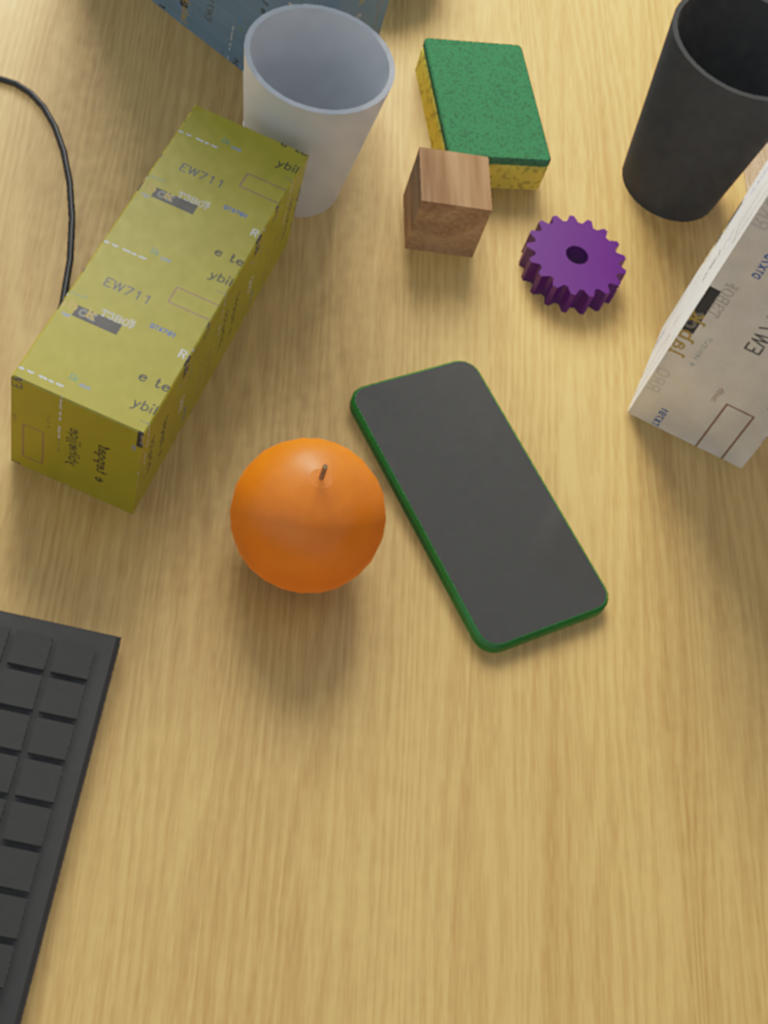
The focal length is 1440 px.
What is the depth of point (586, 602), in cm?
71.5
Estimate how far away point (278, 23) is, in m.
0.77
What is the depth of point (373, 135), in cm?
85.8
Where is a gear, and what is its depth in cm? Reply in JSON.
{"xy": [572, 264], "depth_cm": 81.8}
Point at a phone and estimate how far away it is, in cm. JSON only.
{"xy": [478, 505], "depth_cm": 73.0}
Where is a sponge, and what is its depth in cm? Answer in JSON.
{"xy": [484, 108], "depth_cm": 85.2}
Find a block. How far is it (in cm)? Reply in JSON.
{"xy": [446, 202], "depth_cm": 78.8}
